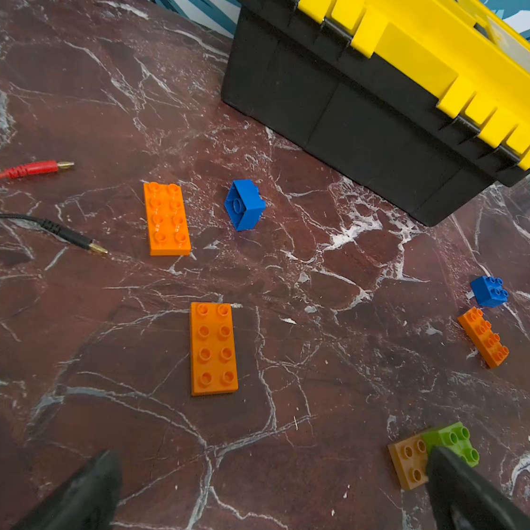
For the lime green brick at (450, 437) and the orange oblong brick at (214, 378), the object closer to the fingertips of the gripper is the orange oblong brick.
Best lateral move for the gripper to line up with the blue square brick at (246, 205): left.
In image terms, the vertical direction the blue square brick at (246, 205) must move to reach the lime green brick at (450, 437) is down.
